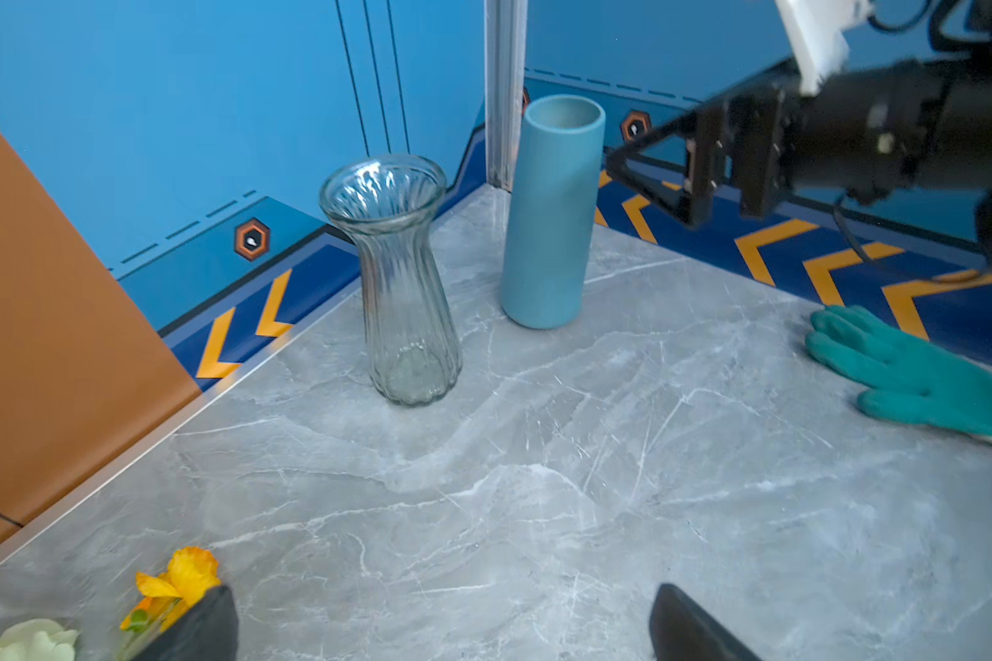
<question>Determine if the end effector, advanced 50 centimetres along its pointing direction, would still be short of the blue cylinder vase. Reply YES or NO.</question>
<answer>NO</answer>
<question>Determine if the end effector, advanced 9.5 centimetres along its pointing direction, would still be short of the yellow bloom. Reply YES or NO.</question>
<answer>YES</answer>
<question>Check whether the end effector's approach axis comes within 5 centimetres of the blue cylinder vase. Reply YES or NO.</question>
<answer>NO</answer>
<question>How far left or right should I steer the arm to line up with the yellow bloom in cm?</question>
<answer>left: 20.6</answer>
